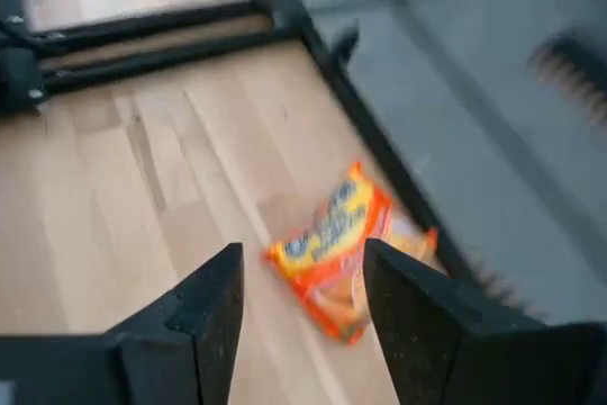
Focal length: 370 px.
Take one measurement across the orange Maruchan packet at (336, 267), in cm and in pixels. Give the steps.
Physical size ≈ 12.6 cm
Endpoints: (303, 304), (394, 206)
Size in pixels = √((394 - 303)² + (304 - 206)²) = 134 px
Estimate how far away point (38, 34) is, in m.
0.385
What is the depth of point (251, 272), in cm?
33.8
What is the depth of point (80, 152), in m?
0.359
